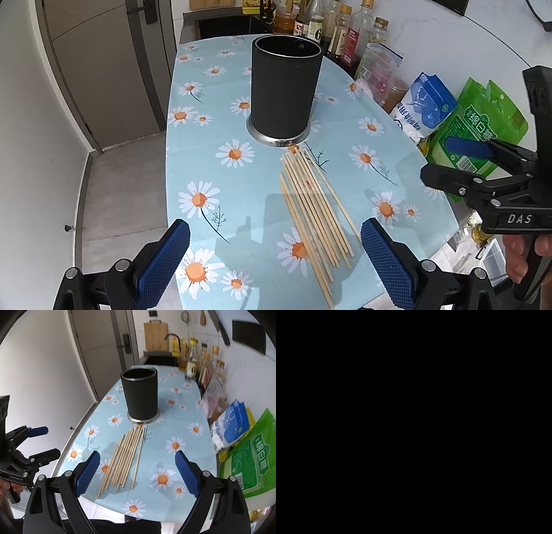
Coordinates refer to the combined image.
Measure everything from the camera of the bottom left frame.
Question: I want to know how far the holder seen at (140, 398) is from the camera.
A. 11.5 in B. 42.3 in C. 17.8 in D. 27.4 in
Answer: A

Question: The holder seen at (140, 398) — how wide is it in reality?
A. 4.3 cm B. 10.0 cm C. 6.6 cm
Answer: B

